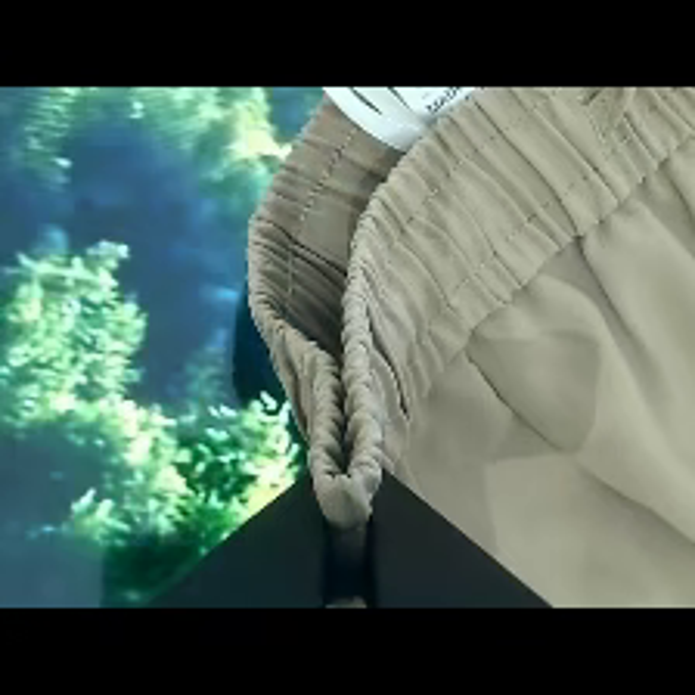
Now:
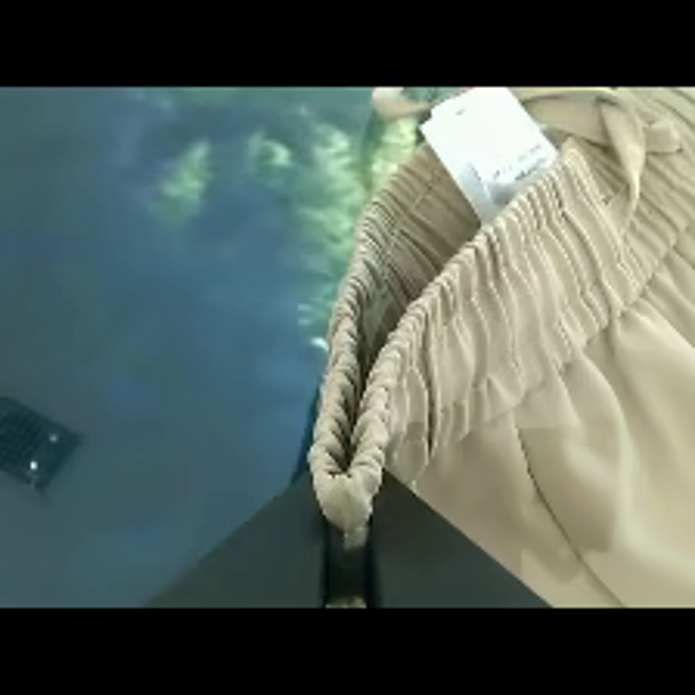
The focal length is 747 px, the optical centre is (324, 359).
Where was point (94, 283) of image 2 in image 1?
out of view
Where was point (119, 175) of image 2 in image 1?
out of view
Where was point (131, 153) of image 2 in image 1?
out of view
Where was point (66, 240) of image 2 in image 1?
out of view
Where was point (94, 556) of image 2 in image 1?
out of view
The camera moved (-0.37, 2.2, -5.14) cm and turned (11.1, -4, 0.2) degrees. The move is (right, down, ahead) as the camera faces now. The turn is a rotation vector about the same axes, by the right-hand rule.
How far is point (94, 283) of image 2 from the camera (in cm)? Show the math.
Match in image 1: out of view, so can't triangulate
Depth ≈ 31.5 cm
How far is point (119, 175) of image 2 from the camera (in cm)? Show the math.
Match in image 1: out of view, so can't triangulate
Depth ≈ 33.5 cm
